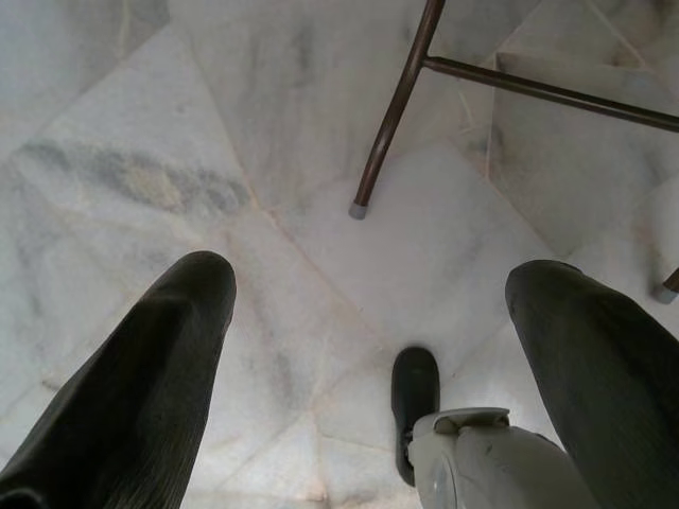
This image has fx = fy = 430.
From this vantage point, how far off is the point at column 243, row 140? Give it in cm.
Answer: 68.1
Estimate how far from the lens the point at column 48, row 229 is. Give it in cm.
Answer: 68.8
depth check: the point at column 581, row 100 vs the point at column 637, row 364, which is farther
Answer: point at column 581, row 100
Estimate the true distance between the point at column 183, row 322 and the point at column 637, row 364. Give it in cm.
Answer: 7.1
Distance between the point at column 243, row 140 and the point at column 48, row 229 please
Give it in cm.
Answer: 34.3
